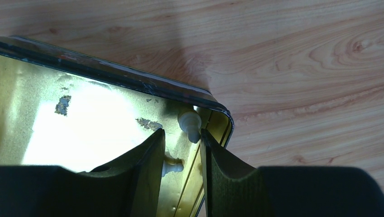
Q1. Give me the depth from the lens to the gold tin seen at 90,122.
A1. approximately 16.5 cm

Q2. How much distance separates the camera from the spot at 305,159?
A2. approximately 21.3 cm

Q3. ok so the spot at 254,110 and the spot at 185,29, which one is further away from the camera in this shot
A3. the spot at 254,110

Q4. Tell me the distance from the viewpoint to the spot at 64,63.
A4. approximately 10.7 cm

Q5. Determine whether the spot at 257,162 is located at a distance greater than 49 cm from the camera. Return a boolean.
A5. false

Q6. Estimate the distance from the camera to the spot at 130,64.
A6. approximately 15.9 cm

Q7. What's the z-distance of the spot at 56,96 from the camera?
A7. approximately 15.4 cm

